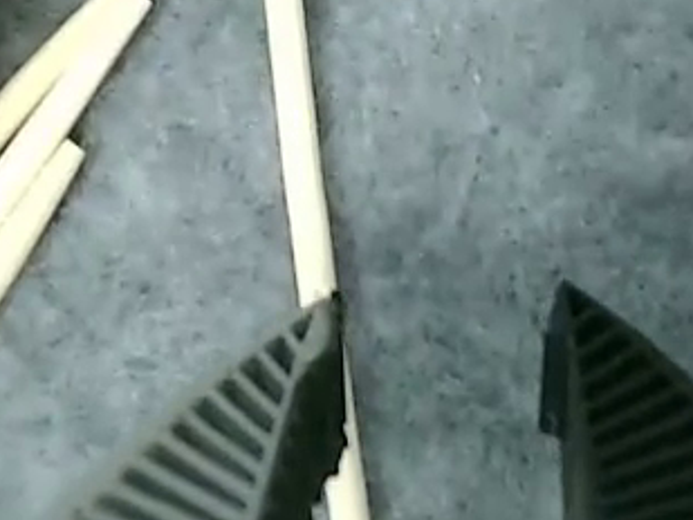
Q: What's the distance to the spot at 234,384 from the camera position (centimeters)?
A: 11.3
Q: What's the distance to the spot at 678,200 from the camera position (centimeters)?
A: 15.4
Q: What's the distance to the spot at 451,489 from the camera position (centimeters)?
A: 16.1
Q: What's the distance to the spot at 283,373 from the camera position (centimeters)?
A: 11.7
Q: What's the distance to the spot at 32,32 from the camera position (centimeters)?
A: 16.3
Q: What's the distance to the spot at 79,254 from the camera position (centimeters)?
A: 16.5
